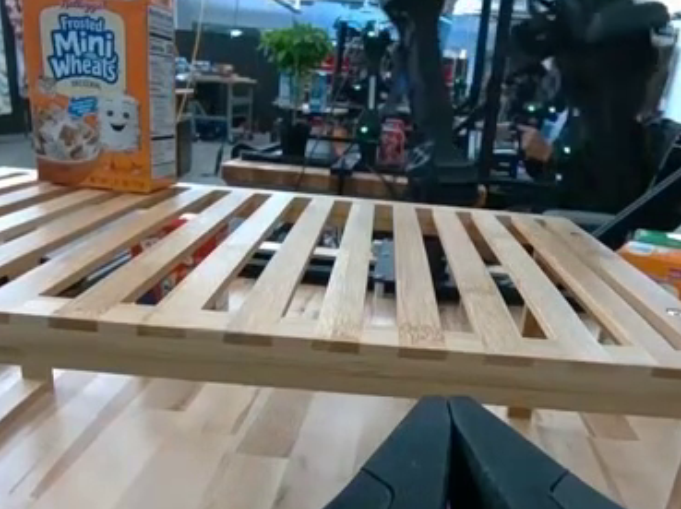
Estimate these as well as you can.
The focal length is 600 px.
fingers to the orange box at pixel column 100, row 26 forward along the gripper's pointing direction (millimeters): 223
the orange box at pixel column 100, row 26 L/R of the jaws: left
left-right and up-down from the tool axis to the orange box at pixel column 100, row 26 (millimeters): left by 156 / up by 92
